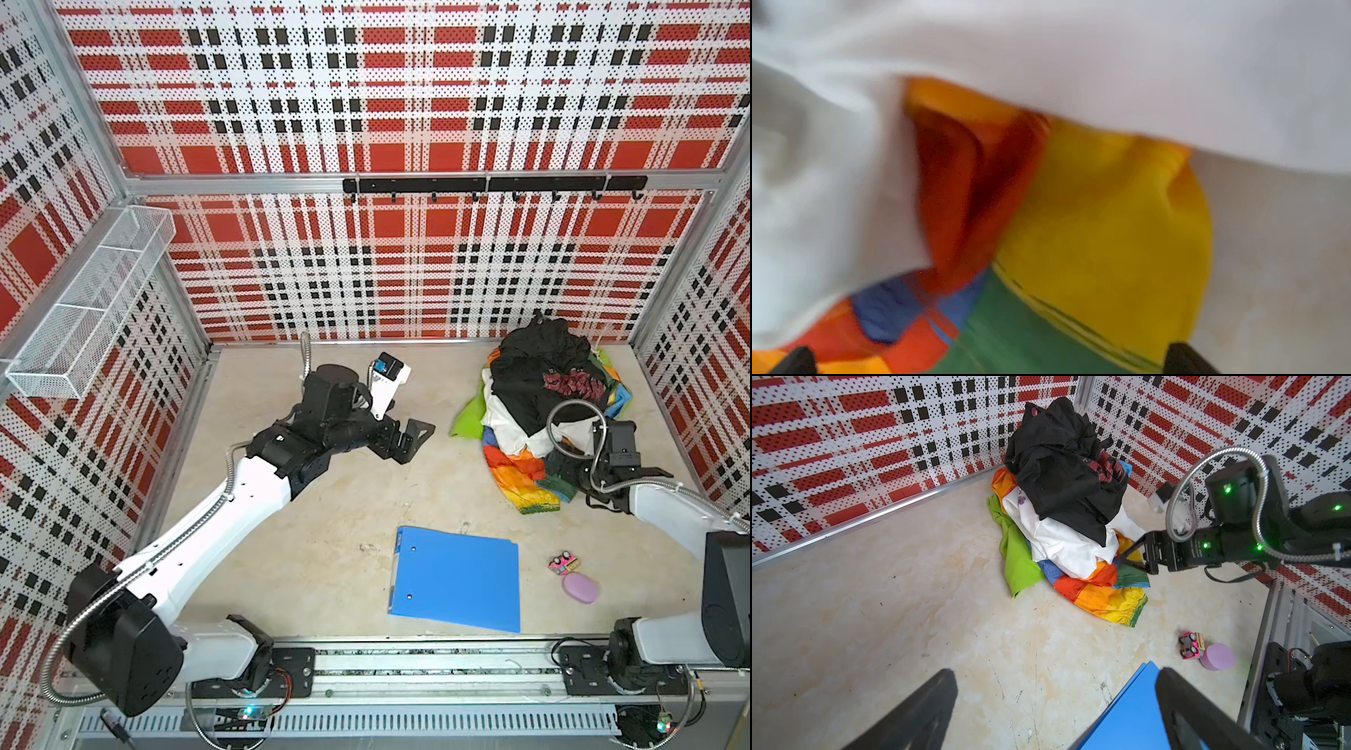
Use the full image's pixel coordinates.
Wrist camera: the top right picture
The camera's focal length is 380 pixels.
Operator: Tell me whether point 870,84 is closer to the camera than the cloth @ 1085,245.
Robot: yes
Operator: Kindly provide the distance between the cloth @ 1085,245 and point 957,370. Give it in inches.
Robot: 2.7 in
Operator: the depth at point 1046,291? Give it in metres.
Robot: 0.121 m
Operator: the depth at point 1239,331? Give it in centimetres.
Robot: 13.1 cm
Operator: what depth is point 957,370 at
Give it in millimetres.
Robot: 139 mm
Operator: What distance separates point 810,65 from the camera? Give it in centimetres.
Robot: 7.5 cm
